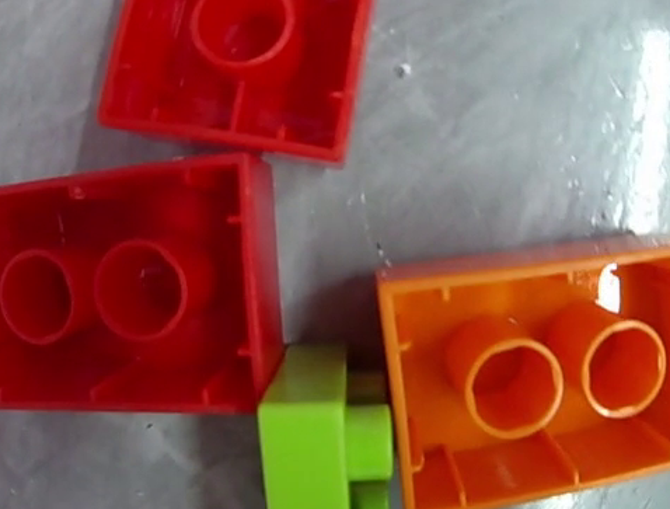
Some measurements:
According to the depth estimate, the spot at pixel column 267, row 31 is eight centimetres from the camera.
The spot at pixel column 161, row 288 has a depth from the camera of eight centimetres.
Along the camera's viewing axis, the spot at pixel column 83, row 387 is seven centimetres out.
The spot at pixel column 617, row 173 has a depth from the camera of nine centimetres.
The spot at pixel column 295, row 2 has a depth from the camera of seven centimetres.
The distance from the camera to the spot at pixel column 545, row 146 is nine centimetres.
